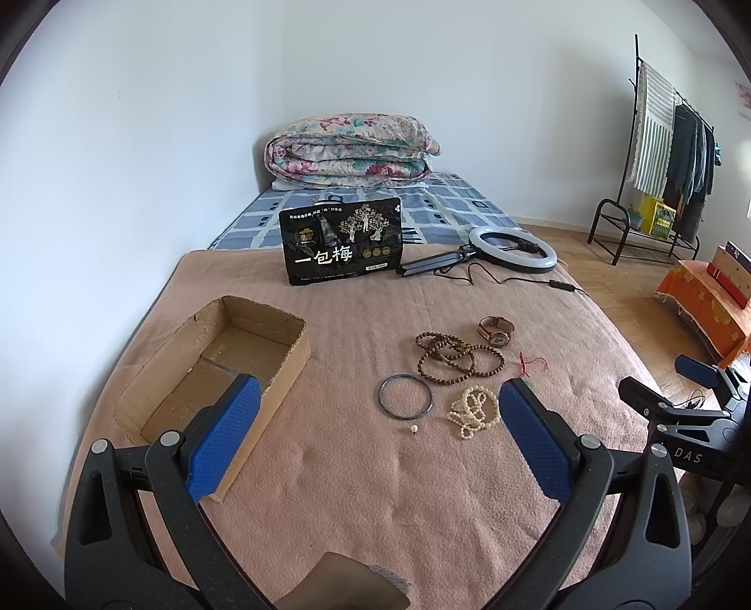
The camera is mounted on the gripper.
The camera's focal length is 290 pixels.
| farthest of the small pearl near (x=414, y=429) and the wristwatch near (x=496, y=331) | the wristwatch |
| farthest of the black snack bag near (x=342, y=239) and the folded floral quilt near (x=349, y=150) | the folded floral quilt |
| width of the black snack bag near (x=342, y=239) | 15 centimeters |
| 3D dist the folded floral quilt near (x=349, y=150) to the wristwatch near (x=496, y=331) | 99 centimeters |
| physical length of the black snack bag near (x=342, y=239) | 23 centimeters |
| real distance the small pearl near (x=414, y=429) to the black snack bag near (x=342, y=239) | 37 centimeters |
